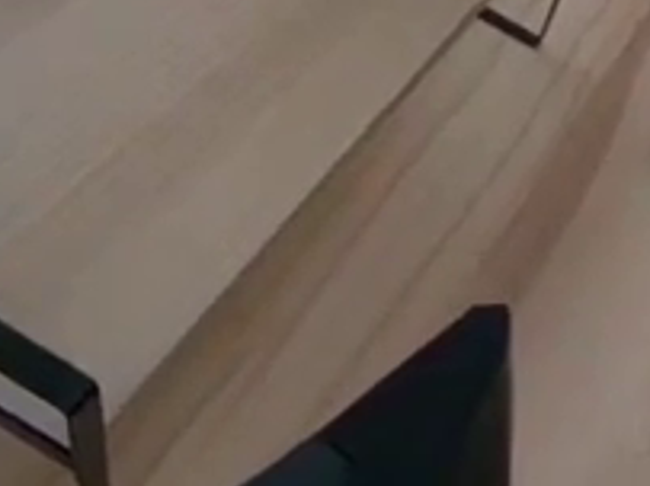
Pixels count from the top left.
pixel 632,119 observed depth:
24.2 inches
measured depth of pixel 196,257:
13.7 inches
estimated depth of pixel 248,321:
19.9 inches
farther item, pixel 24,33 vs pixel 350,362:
Pixel 350,362
